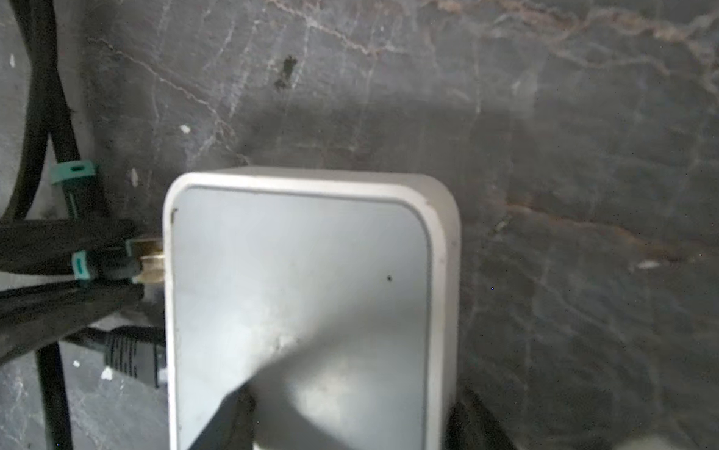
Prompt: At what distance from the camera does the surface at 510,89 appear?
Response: 0.088 m

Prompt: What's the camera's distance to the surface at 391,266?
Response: 0.080 m

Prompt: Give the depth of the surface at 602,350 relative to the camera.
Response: 0.091 m

